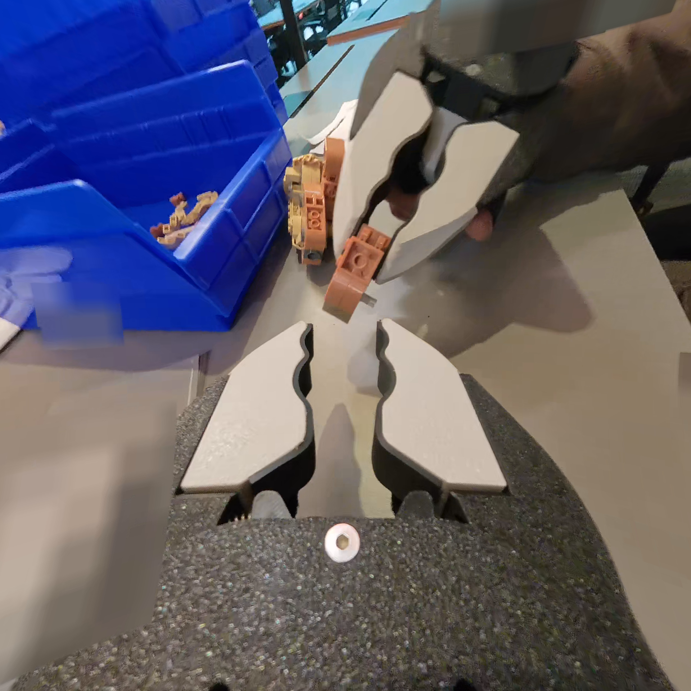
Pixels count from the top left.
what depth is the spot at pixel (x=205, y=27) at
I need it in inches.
About 12.0in from the camera.
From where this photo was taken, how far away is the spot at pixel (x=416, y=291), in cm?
It's roughly 22.7cm from the lens.
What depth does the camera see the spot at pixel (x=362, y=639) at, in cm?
4.0cm or so.
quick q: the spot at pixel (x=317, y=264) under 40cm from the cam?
yes
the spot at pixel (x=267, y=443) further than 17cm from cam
no
